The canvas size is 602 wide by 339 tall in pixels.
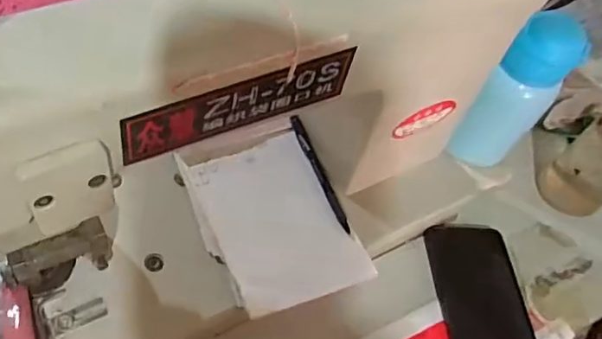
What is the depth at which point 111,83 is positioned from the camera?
0.276m

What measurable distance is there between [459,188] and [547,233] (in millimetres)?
133

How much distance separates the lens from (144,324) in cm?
44.0

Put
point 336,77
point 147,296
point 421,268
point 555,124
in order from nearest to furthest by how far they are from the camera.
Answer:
point 336,77 < point 147,296 < point 421,268 < point 555,124

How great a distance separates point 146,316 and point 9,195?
0.197 m

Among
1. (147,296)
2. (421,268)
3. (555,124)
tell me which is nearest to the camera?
(147,296)

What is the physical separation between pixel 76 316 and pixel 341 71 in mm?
288

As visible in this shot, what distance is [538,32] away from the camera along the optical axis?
57.1 cm

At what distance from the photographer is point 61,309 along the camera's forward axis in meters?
0.422

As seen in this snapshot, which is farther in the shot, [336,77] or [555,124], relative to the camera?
[555,124]

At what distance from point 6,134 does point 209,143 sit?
31.2 cm

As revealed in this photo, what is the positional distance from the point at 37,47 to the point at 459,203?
1.483ft

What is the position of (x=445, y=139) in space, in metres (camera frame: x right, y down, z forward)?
(0.136, -0.029, 0.584)

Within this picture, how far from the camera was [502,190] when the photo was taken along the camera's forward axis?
0.672m

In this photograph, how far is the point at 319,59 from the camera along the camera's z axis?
357mm

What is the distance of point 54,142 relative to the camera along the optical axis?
0.910ft

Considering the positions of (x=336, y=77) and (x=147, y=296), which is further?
(x=147, y=296)

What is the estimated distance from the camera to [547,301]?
59.1 centimetres

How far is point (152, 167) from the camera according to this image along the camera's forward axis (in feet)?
1.721

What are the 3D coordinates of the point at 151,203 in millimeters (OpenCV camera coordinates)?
(-145, 33, 501)

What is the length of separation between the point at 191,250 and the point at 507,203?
37.0 centimetres

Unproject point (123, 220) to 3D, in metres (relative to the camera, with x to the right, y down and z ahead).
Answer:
(-0.169, 0.049, 0.486)
